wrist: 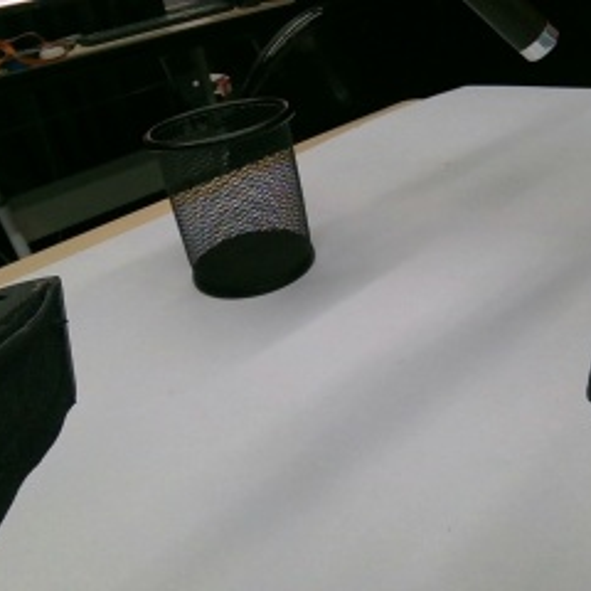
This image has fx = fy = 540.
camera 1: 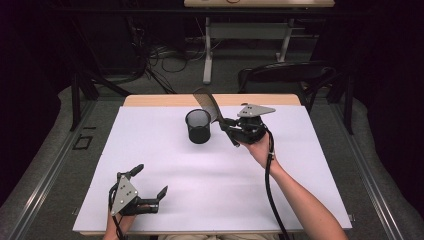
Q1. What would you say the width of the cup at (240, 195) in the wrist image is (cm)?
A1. 7.8 centimeters

